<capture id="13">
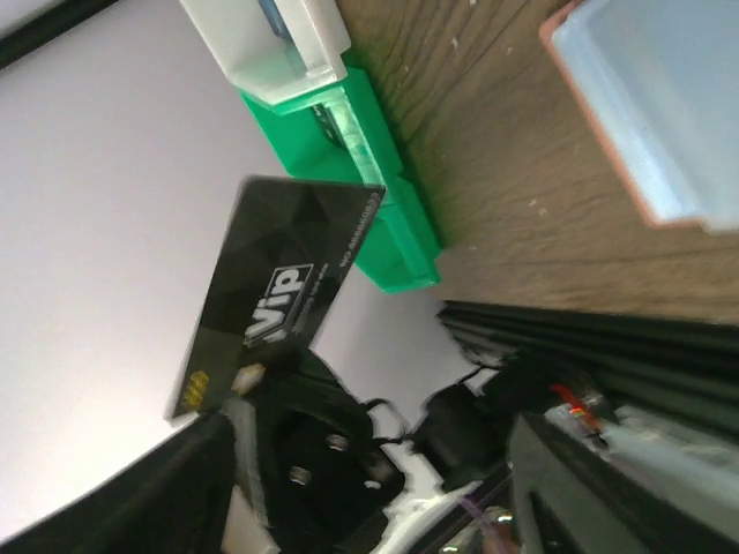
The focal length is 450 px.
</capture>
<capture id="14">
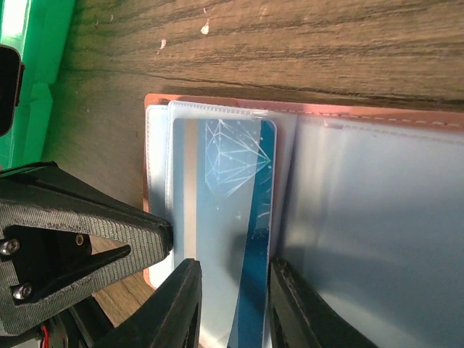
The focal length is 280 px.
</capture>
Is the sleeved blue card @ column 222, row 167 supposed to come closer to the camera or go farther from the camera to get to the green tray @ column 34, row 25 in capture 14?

farther

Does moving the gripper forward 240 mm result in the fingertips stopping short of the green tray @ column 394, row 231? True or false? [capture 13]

true

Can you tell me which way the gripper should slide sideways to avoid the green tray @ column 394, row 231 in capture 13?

left

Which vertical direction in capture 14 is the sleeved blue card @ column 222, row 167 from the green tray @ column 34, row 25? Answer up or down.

down

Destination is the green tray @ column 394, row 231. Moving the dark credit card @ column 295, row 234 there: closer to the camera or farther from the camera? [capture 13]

farther

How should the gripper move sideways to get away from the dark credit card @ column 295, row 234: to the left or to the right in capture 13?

right

